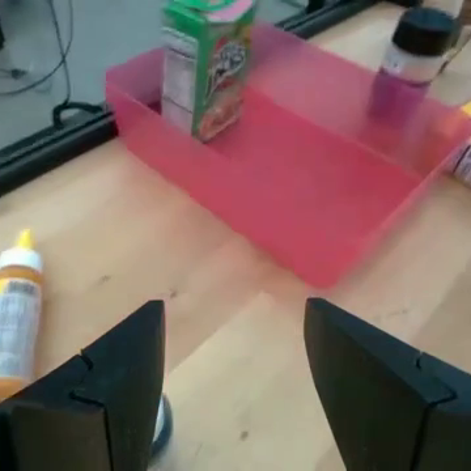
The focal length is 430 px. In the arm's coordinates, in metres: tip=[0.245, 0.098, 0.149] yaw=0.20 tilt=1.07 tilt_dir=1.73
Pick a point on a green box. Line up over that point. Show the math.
Green box: pixel (206, 33)
Spot straight below the gripper: (192, 465)
Offset right in the image ≈ 0.002 m
Offset up in the image ≈ 0.260 m
Image right, in the arm's axes = (cos(yaw), sin(yaw)) = (cos(0.20), sin(0.20)) = (0.980, 0.199)
Image up, in the arm's axes = (-sin(yaw), cos(yaw)) = (-0.199, 0.980)
Move = offset right · image right + offset up · image up = 0.002 · (0.980, 0.199) + 0.260 · (-0.199, 0.980) = (-0.050, 0.255) m
New position = tip + move = (0.245, 0.098) + (-0.050, 0.255) = (0.195, 0.353) m
Distance to move = √((-0.050)² + 0.255²) = 0.260 m
Already lined up (within 0.02 m)? 0.260 ≥ 0.02, so no
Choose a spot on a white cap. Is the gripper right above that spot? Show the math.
White cap: pixel (20, 255)
Spot straight below the gripper: (192, 465)
Offset right in the image ≈ -0.114 m
Offset up in the image ≈ 0.115 m
Image right, in the arm's axes = (cos(yaw), sin(yaw)) = (cos(0.20), sin(0.20)) = (0.980, 0.199)
Image up, in the arm's axes = (-sin(yaw), cos(yaw)) = (-0.199, 0.980)
Move = offset right · image right + offset up · image up = -0.114 · (0.980, 0.199) + 0.115 · (-0.199, 0.980) = (-0.135, 0.090) m
New position = tip + move = (0.245, 0.098) + (-0.135, 0.090) = (0.110, 0.188) m
Distance to move = √((-0.135)² + 0.090²) = 0.162 m
Lined up (within 0.02 m)? 0.162 ≥ 0.02, so no
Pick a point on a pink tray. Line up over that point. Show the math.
Pink tray: pixel (310, 175)
Spot straight below the gripper: (192, 465)
Offset right in the image ≈ 0.105 m
Offset up in the image ≈ 0.235 m
Image right, in the arm's axes = (cos(yaw), sin(yaw)) = (cos(0.20), sin(0.20)) = (0.980, 0.199)
Image up, in the arm's axes = (-sin(yaw), cos(yaw)) = (-0.199, 0.980)
Move = offset right · image right + offset up · image up = 0.105 · (0.980, 0.199) + 0.235 · (-0.199, 0.980) = (0.056, 0.251) m
New position = tip + move = (0.245, 0.098) + (0.056, 0.251) = (0.301, 0.349) m
Distance to move = √(0.056² + 0.251²) = 0.257 m
Already lined up (within 0.02 m)? 0.257 ≥ 0.02, so no
